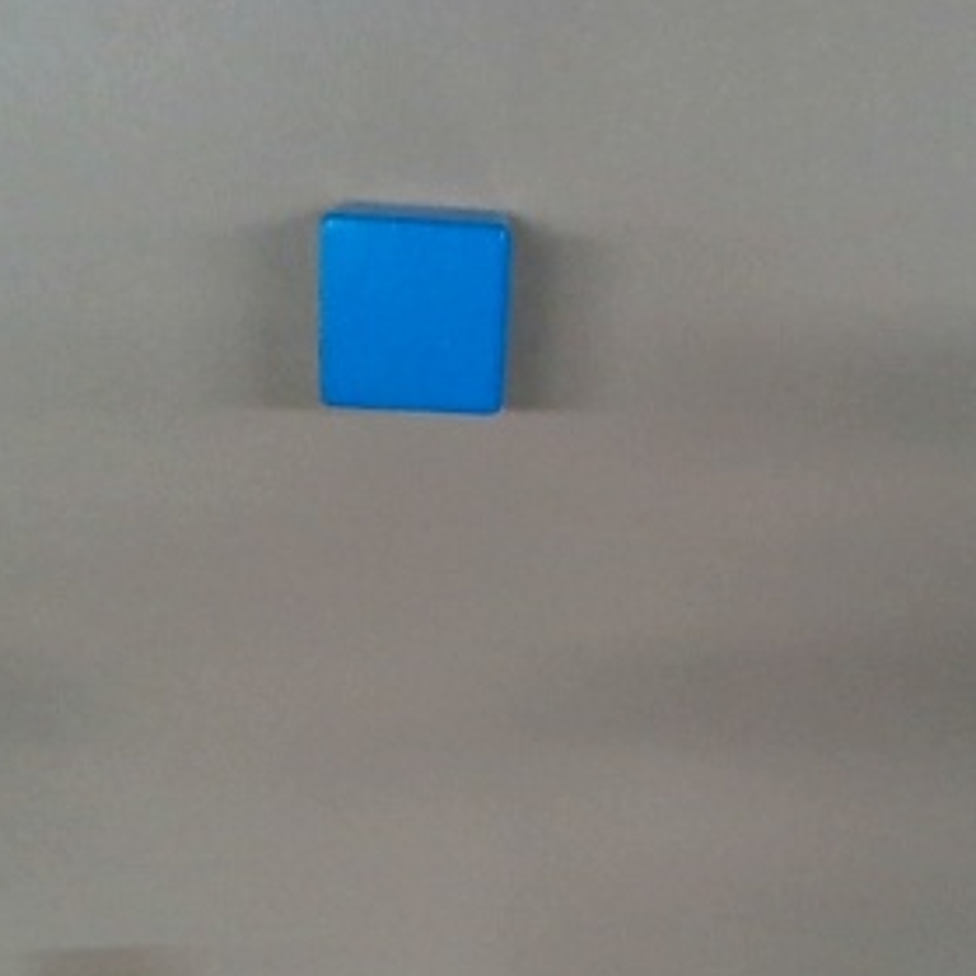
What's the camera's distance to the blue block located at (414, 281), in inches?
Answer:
Looks like 14.0 inches.
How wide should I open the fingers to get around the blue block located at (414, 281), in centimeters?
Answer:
roughly 5.0 centimeters
